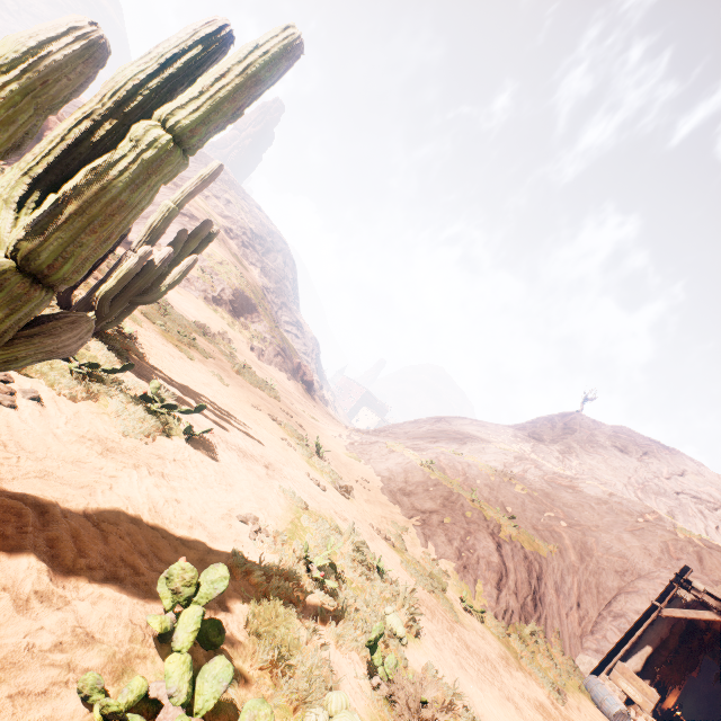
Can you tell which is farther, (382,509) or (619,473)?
(619,473)

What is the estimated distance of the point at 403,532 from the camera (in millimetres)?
11875

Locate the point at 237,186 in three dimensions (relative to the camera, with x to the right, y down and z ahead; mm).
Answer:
(-27268, -38474, 79688)

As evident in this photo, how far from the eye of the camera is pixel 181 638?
1896 millimetres

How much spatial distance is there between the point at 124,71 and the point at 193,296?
31.0 meters

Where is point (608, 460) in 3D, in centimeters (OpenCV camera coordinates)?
(2601, 1044, 3775)

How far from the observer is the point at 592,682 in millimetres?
10414

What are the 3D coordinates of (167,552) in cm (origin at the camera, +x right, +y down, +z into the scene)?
(-163, 162, 303)

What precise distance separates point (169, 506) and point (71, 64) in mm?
3519

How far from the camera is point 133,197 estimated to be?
2.11 metres

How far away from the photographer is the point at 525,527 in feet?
52.5

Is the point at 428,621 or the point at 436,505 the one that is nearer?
the point at 428,621

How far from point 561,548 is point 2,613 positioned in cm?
1824

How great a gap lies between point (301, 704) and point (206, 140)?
3816mm

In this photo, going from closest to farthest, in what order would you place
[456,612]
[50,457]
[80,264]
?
[80,264]
[50,457]
[456,612]

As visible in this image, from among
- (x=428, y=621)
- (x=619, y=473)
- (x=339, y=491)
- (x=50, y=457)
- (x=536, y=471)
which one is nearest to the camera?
(x=50, y=457)

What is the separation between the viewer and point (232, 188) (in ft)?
249

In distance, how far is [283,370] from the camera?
42.1 meters

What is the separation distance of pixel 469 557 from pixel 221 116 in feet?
43.0

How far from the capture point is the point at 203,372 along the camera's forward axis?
11.1 meters

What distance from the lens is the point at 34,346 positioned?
213 cm

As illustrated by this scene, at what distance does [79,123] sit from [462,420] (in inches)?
1826

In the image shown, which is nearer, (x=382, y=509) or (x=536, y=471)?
(x=382, y=509)
